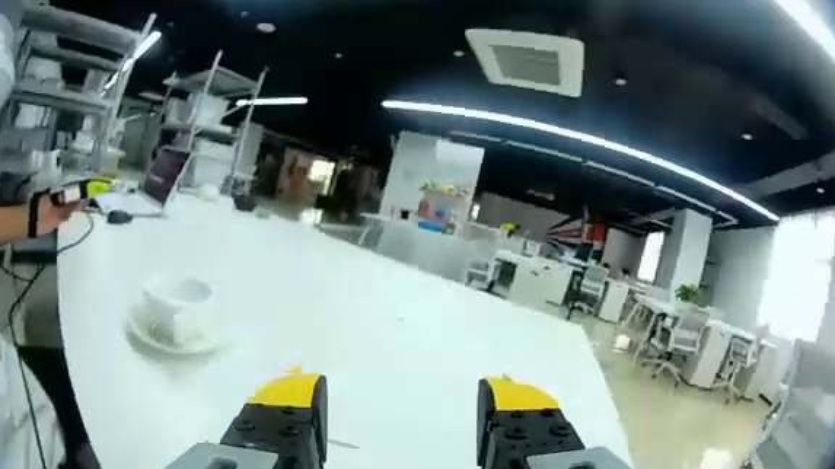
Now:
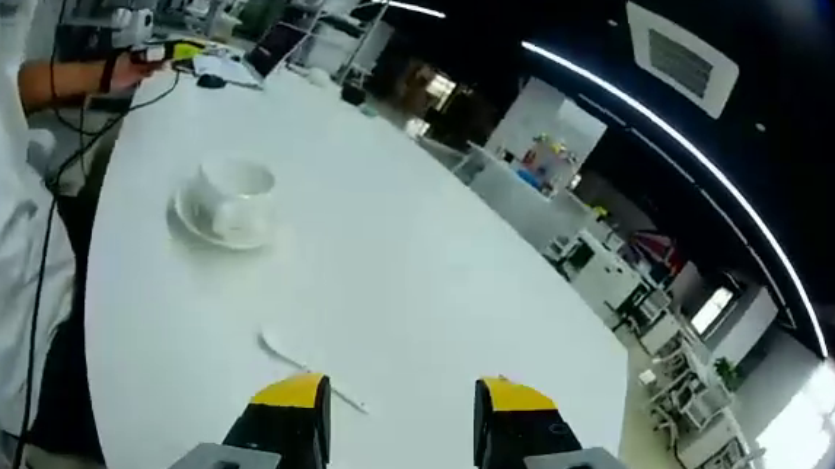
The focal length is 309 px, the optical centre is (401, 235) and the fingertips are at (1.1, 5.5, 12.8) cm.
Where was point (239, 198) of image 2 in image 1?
[189, 307]
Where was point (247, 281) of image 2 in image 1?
[215, 378]
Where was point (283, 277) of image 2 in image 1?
[247, 367]
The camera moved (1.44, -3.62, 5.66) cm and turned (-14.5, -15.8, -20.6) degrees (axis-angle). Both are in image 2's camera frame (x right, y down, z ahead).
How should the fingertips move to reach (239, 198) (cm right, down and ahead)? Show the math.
In image 1: (189, 307)
Lens distortion: too large to triangulate
Estimated depth ≈ 29.7 cm
Right of the camera ≈ -17.3 cm
Down from the camera ≈ -3.9 cm
Offset = (right, down, depth) - fingertips = (-17.3, -3.9, 29.7) - (1.1, 5.5, 12.8) = (-18.4, -9.4, 16.9) cm
Between the fingers? no
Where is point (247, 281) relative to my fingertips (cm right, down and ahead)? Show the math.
In image 1: (215, 378)
Lens distortion: too large to triangulate
Estimated depth ≈ 30.8 cm
Right of the camera ≈ -17.0 cm
Down from the camera ≈ 5.1 cm
Offset = (right, down, depth) - fingertips = (-17.0, 5.1, 30.8) - (1.1, 5.5, 12.8) = (-18.1, -0.4, 18.0) cm
Between the fingers? no
